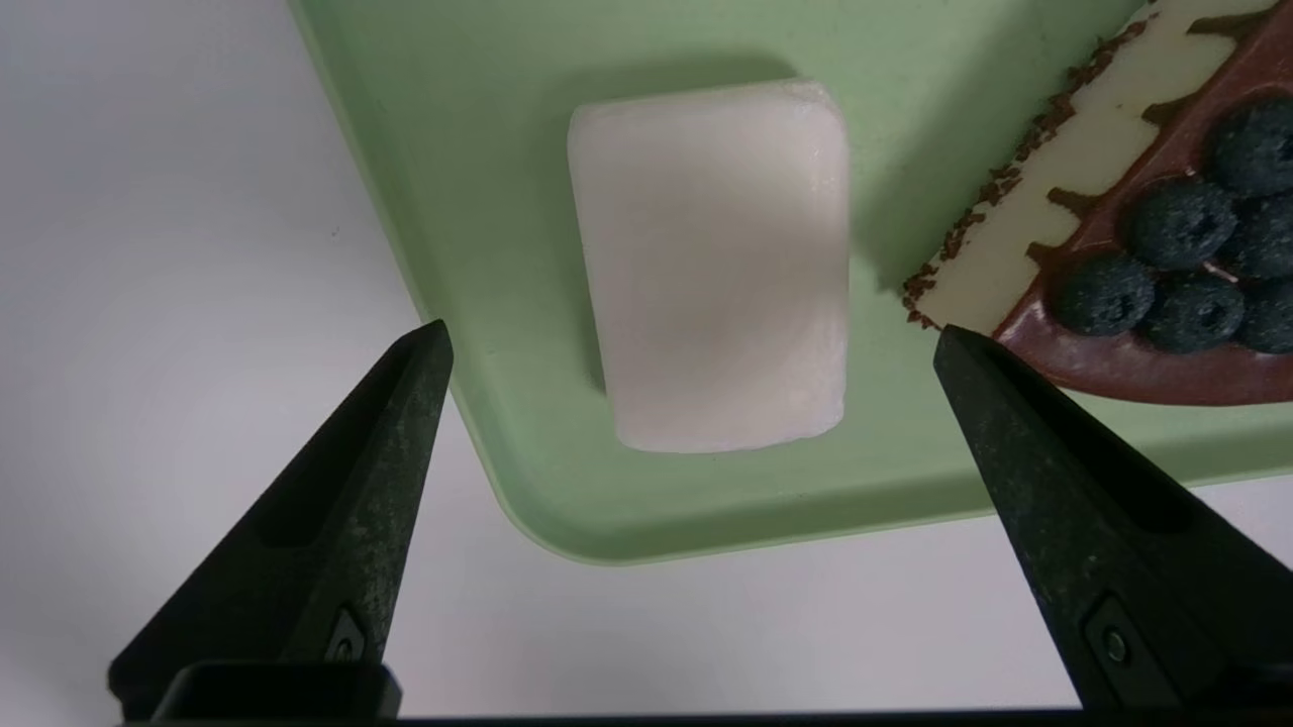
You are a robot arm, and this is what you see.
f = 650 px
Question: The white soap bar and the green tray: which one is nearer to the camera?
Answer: The white soap bar

